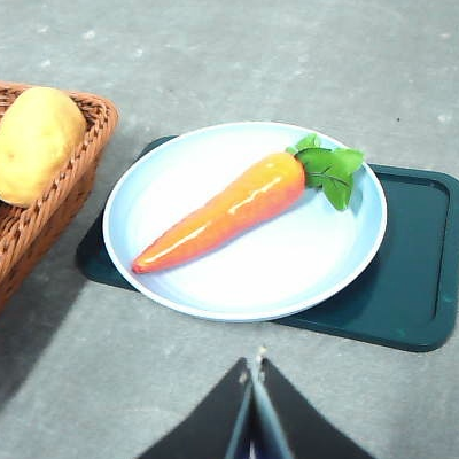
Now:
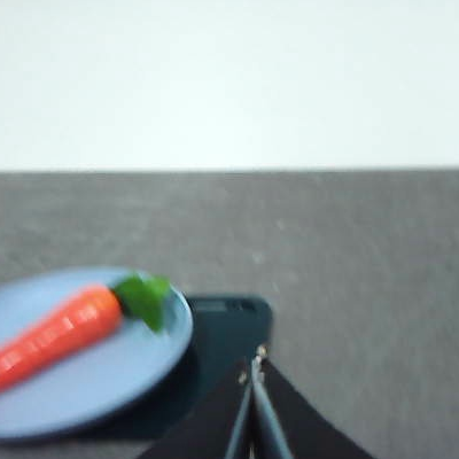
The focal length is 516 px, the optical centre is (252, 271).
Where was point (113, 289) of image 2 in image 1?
[295, 154]
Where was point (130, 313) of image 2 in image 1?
[311, 183]
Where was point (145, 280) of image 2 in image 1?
[329, 147]
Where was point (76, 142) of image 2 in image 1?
out of view
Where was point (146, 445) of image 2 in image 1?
[338, 337]
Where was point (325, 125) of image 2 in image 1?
out of view
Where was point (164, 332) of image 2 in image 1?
[349, 210]
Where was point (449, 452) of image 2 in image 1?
out of view
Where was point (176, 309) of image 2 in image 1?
[363, 186]
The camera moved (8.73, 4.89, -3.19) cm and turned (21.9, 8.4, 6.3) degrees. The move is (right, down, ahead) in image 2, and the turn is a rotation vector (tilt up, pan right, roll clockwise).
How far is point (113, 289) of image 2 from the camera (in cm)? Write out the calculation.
In image 1: (295, 154)
Lens distortion: small
With the camera's turn undone = (295, 154) rotated by (-21.9, -8.4, -6.3) degrees = (216, 354)
Disparity in x = 216 - 113 = 103 px
Pixels from centre = 216 - 252 = -36 px
Depth = (focal length · move right - pixels from centre · move ahead) / disparity = (516 · 8.73 - (-36) · (-3.19)) / 103 = (4504.68 - 114.84) / 103 = 4389.84 / 103 = 42.6 cm
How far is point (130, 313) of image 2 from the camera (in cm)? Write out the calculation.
In image 1: (311, 183)
Lens distortion: small
With the camera's turn undone = (311, 183) rotated by (-21.9, -8.4, -6.3) degrees = (235, 381)
Disparity in x = 235 - 130 = 105 px
Pixels from centre = 235 - 252 = -17 px
Depth = (focal length · move right - pixels from centre · move ahead) / disparity = (516 · 8.73 - (-17) · (-3.19)) / 105 = (4504.68 - 54.23) / 105 = 4450.45 / 105 = 42.4 cm
